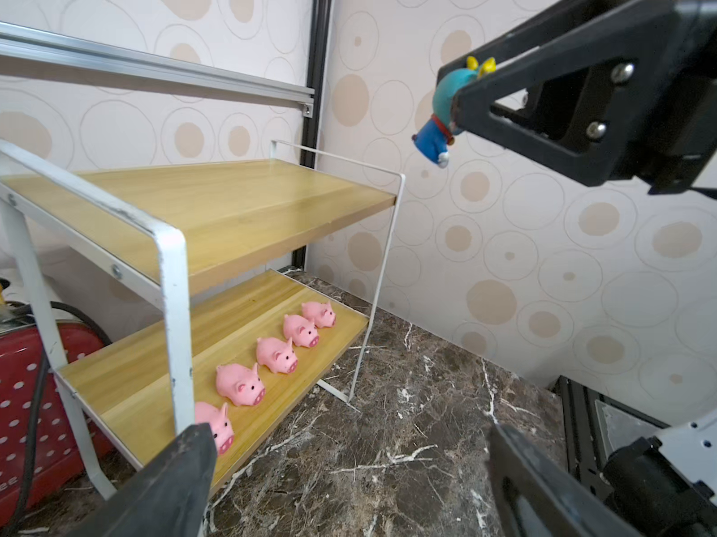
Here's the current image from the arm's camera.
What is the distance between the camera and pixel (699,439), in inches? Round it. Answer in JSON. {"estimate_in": 13}
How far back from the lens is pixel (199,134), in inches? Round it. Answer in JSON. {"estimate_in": 22}
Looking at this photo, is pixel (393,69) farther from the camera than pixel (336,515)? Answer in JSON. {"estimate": true}
